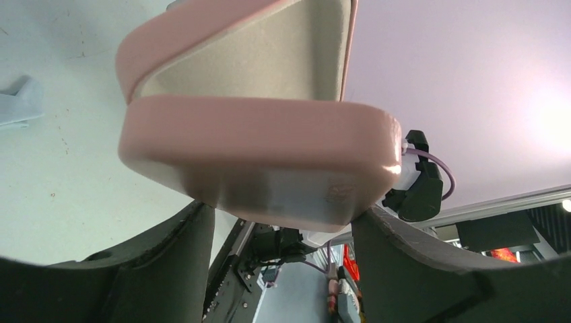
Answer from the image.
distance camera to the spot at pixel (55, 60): 0.37 m.
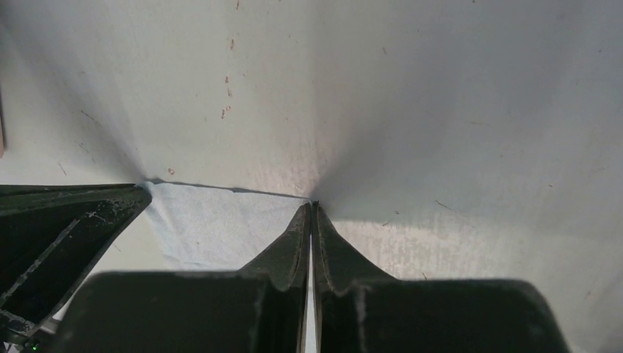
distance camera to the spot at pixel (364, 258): 0.09 m.
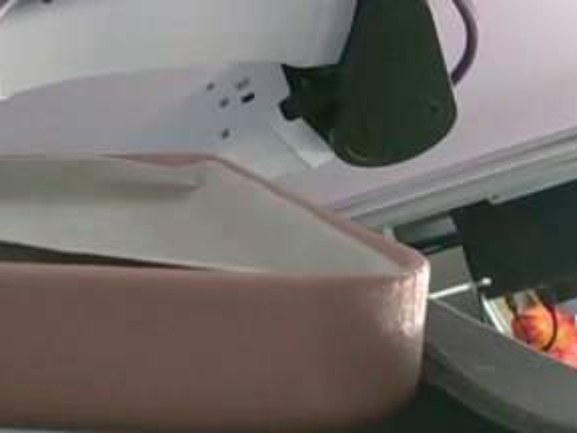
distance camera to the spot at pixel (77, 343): 0.07 m.
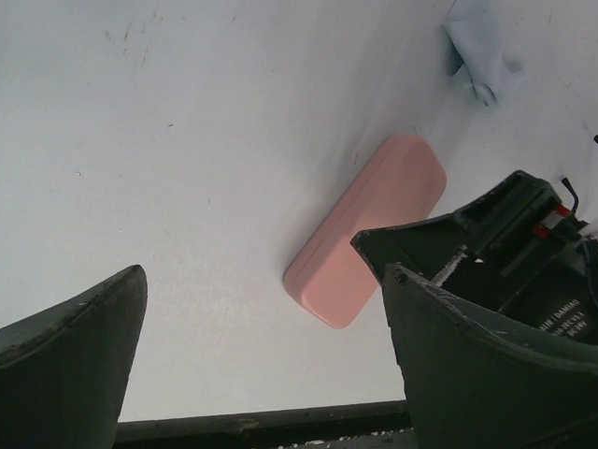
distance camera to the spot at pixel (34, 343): 0.08 m.
